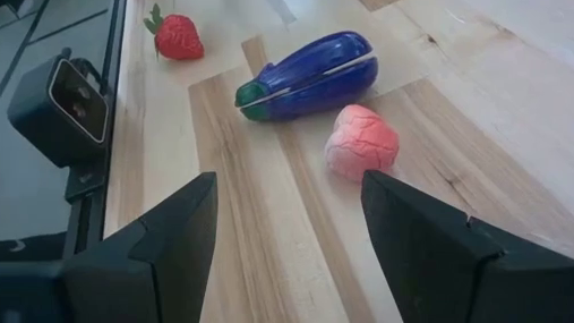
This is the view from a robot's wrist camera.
Would a robot be mistaken if it reported that the strawberry at pixel (178,43) appears right of the purple-blue eggplant in the camera image? Yes.
To slide the purple-blue eggplant toward the strawberry at pixel (178,43), which way should I push it, right or left, from the camera's view? Left.
Trimming the image upward from its lower edge, which of the purple-blue eggplant or the lumpy pink fruit at pixel (361,146) is the first to be trimmed off? The lumpy pink fruit.
For the strawberry at pixel (178,43) and the purple-blue eggplant to be equally far from the camera by moving only the purple-blue eggplant, should the purple-blue eggplant go toward the camera or away from the camera? Away from the camera.
Would the strawberry at pixel (178,43) need a longer hook than the lumpy pink fruit at pixel (361,146) to pull it in to the camera? Yes.
